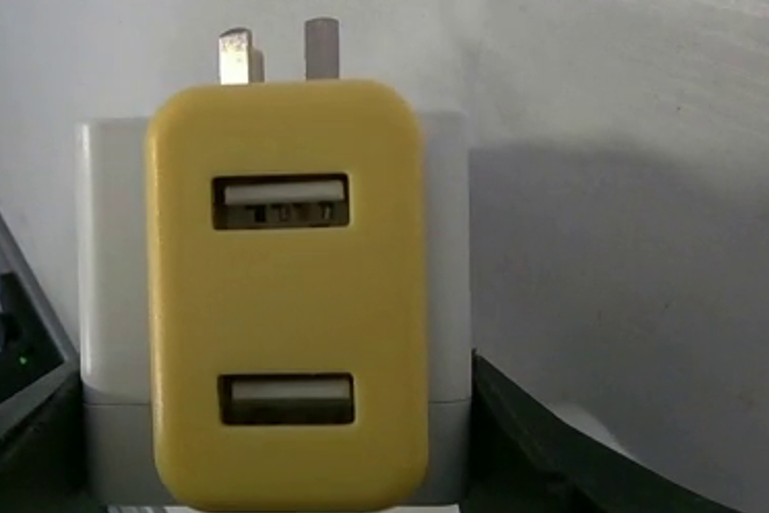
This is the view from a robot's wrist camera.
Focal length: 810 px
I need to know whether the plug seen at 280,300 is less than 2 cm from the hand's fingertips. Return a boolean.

False

